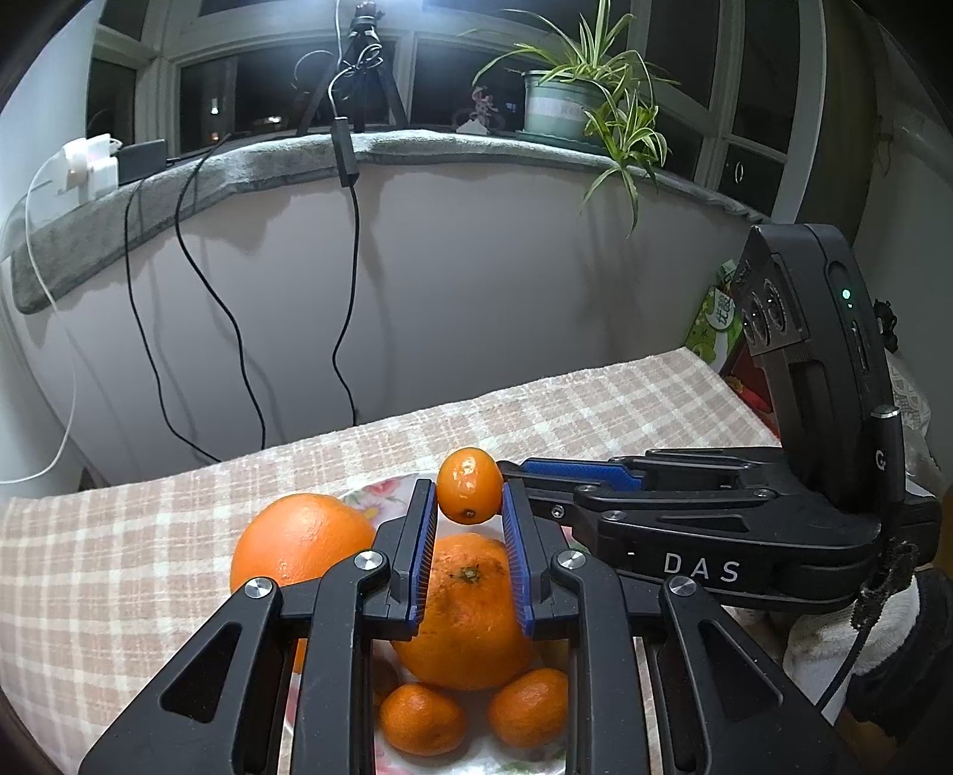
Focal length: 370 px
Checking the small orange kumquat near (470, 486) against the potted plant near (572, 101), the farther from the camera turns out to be the potted plant.
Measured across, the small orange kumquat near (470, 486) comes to 2 centimetres.
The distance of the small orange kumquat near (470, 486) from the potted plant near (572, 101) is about 50 centimetres.
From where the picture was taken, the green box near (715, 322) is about 67 centimetres away.
